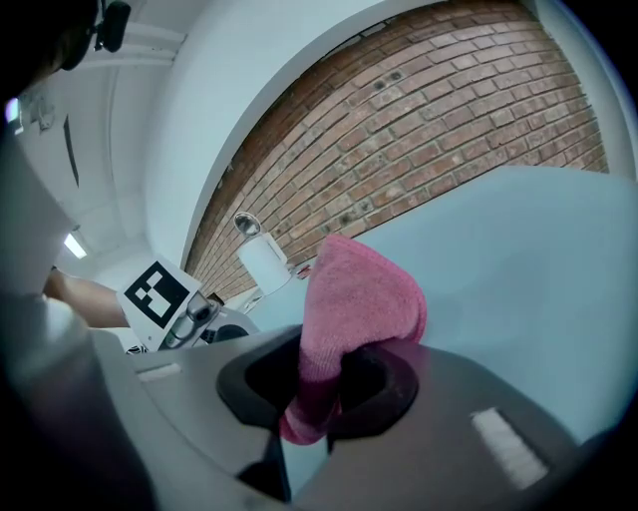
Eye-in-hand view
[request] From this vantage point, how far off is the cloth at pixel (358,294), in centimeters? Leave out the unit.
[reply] 8.6
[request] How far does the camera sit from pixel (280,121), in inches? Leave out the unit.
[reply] 20.0
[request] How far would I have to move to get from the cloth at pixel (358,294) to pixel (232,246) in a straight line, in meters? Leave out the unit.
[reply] 1.105
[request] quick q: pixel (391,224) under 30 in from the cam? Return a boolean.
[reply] true
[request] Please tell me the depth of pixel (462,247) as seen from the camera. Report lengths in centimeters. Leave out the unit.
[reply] 16.8
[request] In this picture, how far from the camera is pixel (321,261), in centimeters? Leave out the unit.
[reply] 10.9
